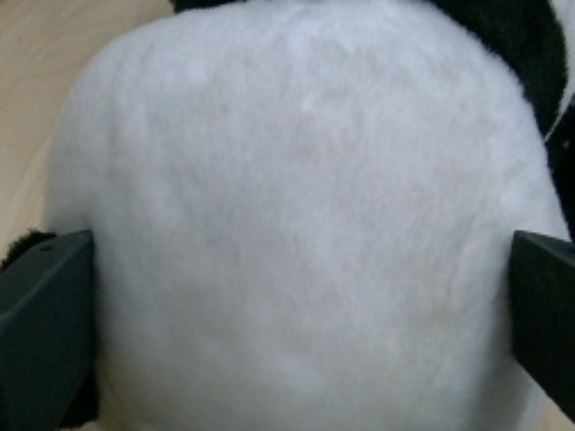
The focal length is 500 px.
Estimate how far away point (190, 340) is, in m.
0.080
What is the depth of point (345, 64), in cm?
7.9
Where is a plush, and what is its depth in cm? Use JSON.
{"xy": [300, 174], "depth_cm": 7.7}
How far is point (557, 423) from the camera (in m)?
0.173
